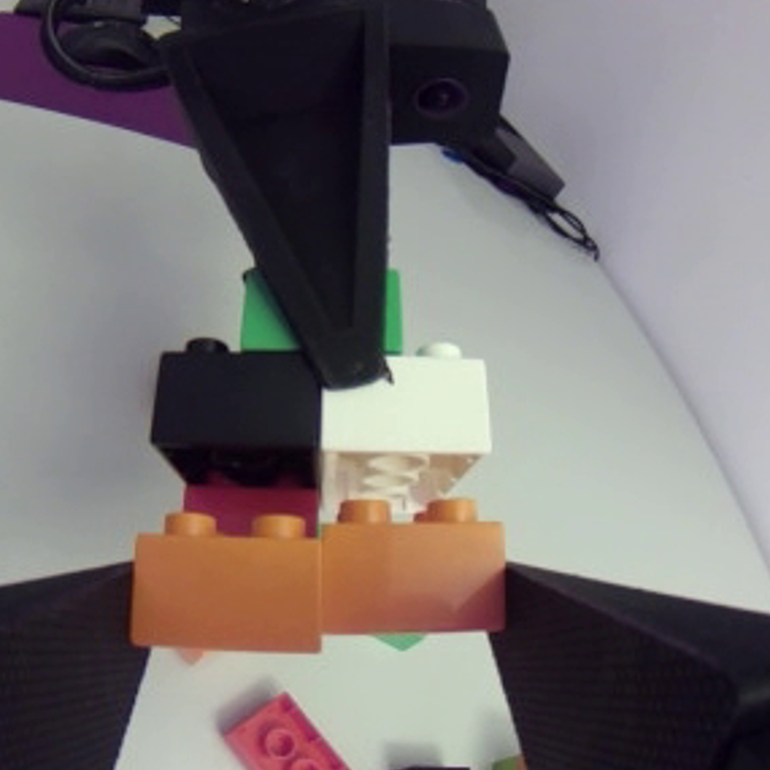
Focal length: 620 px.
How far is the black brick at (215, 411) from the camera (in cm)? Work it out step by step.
Real size ≈ 3.2 cm
Endpoints: (153, 409), (321, 416)
Apparent size = √((321 − 153)² + (416 − 409)²) = 168 px
Depth = focal length × real size ÷ apparent size = 620 × 3.2 ÷ 168 = 11.8 cm
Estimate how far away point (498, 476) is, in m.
0.40
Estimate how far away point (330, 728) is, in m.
0.24
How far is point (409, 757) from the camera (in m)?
0.24
